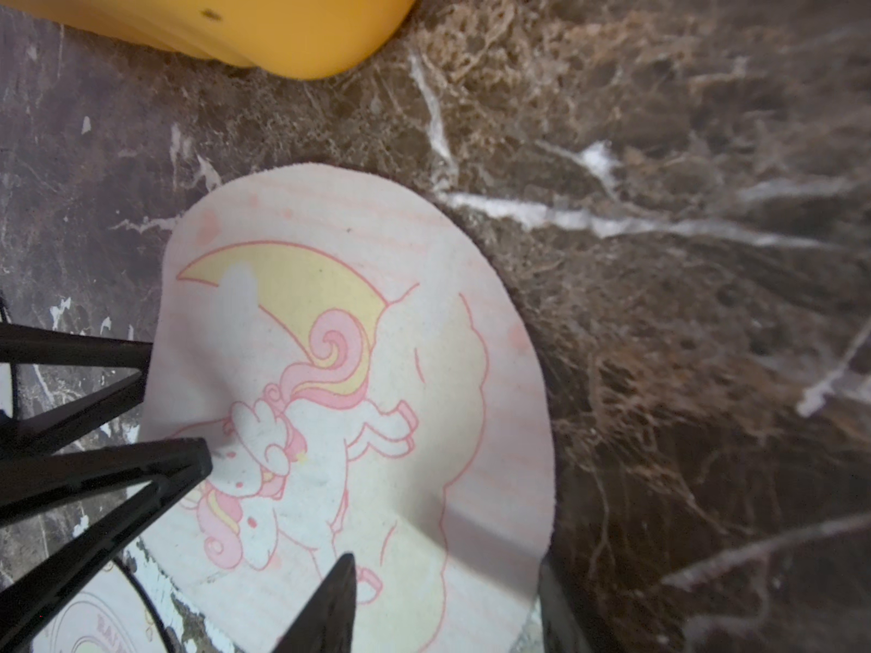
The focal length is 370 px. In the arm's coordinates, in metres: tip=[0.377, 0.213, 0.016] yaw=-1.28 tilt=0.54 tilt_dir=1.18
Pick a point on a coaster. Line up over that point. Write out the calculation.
Coaster: pixel (345, 357)
Where the gripper would land: (477, 513)
Gap right in the picture ≈ -0.048 m
Gap up in the picture ≈ 0.037 m
Picture right, in the arm's axes = (cos(yaw), sin(yaw)) = (cos(-1.28), sin(-1.28)) = (0.287, -0.958)
Picture up, in the arm's axes = (-sin(yaw), cos(yaw)) = (0.958, 0.287)
Move = gap right · picture right + gap up · picture up = -0.048 · (0.287, -0.958) + 0.037 · (0.958, 0.287) = (0.022, 0.057) m
Target = tip + move = (0.377, 0.213) + (0.022, 0.057) = (0.399, 0.270) m
Distance to move = √(0.022² + 0.057²) = 0.061 m
Lined up already (within 0.02 m)? 0.061 ≥ 0.02, so no
